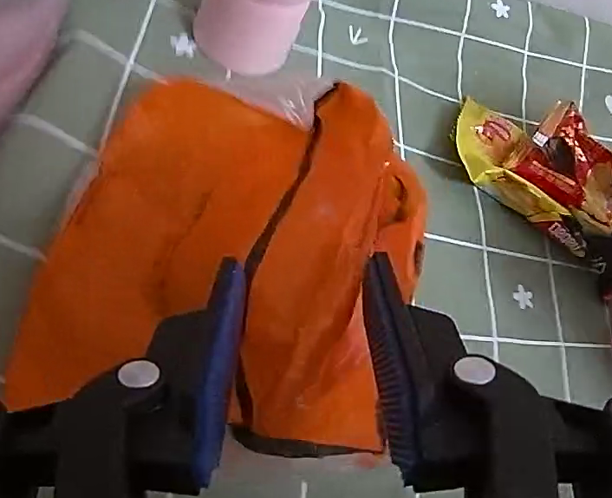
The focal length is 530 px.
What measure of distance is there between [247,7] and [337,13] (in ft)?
0.339

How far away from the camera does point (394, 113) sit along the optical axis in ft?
0.998

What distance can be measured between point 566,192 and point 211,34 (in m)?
0.218

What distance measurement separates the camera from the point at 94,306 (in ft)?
0.561

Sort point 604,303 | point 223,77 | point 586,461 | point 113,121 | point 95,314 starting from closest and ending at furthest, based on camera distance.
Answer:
point 586,461 < point 95,314 < point 113,121 < point 223,77 < point 604,303

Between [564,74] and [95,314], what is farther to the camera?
[564,74]

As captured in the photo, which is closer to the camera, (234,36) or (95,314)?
(95,314)

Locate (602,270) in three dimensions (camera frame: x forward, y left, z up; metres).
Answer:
(0.299, -0.185, -0.020)

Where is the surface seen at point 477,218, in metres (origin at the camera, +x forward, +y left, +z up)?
(0.297, -0.098, 0.016)

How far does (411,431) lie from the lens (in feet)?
0.235

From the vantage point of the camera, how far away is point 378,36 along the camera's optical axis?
1.065 feet

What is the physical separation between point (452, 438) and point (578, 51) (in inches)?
14.17

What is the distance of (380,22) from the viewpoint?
0.326 m

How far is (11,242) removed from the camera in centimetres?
19.0

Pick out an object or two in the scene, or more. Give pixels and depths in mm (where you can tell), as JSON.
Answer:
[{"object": "pink-lidded jar", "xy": [262, 1], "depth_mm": 232}, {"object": "snack wrapper", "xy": [548, 164], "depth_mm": 288}, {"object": "orange wrapper", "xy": [218, 234]}]

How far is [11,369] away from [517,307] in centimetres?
24.9

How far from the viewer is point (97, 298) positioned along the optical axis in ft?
0.565

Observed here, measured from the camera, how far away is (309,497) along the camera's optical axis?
0.657 feet
